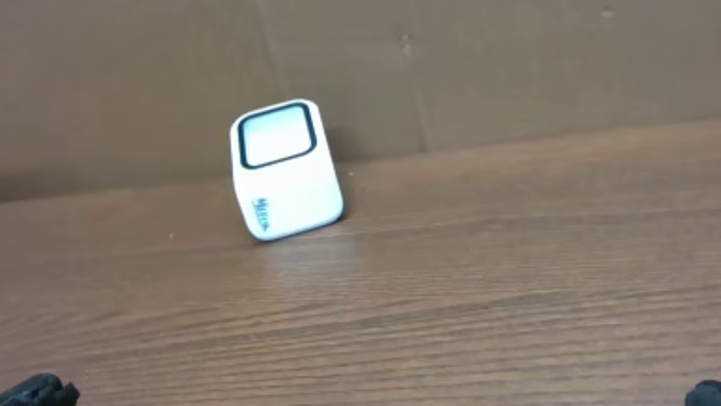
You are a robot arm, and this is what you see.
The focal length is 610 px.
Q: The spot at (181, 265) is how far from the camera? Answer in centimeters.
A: 56.3 cm, roughly.
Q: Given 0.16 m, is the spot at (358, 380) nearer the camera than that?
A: no
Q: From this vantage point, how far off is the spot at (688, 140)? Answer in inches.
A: 20.7 in, roughly.
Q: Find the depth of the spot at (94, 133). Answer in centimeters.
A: It's about 78.6 cm away.
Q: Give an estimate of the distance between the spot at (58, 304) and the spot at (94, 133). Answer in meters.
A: Just about 0.300 m.
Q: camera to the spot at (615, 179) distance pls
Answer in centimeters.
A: It's 50.0 cm away.
